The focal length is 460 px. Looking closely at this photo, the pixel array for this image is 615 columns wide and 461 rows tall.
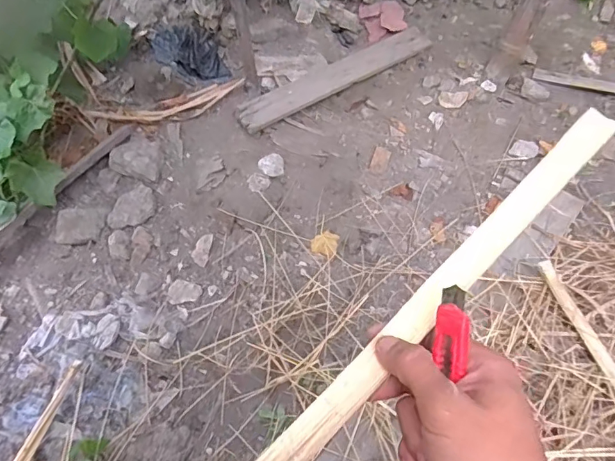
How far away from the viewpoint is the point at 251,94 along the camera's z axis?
1207 millimetres

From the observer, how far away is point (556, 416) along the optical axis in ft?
2.405

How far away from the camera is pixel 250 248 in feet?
3.362

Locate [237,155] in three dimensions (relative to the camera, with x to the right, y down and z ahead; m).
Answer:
(-0.171, -0.186, 1.132)

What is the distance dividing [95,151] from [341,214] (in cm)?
61.3

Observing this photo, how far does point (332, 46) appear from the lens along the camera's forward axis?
1.289m

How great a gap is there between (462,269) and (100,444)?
737 millimetres

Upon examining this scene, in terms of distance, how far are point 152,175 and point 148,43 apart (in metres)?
0.451

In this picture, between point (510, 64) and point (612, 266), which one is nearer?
point (612, 266)

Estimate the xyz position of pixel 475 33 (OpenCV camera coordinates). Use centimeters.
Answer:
(47.0, -55.3, 128.7)

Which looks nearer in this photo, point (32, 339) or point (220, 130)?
point (32, 339)

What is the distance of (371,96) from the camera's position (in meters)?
1.206

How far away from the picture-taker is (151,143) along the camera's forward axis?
3.703 feet

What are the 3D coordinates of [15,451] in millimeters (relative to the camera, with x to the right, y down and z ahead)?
(-508, 383, 796)

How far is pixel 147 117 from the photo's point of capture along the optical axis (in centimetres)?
118.6

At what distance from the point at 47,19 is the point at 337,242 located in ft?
2.390

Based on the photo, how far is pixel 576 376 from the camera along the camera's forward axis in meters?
0.768

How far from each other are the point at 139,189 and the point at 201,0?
585 mm

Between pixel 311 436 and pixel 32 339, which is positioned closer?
pixel 311 436

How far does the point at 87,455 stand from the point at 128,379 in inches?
5.57

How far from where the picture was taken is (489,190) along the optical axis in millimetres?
1071

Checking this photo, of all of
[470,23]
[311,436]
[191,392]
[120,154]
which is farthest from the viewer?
[470,23]

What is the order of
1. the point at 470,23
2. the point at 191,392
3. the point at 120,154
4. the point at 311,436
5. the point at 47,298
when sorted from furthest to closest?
the point at 470,23
the point at 120,154
the point at 47,298
the point at 191,392
the point at 311,436
